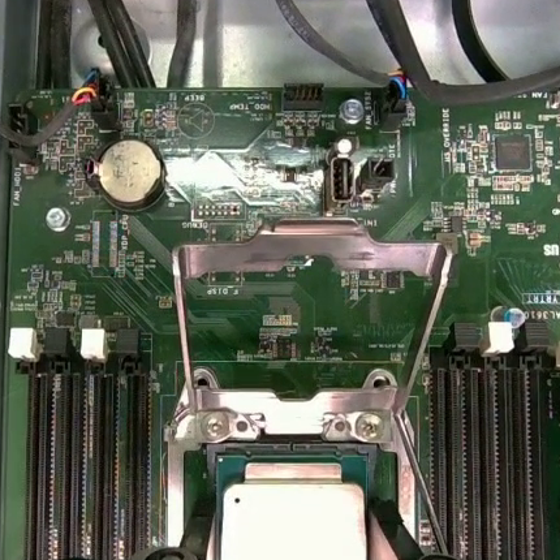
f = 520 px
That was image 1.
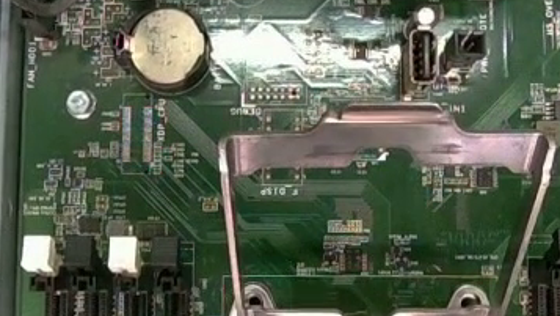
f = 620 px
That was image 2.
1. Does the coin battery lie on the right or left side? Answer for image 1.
left
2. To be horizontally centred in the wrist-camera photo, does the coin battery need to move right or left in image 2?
right
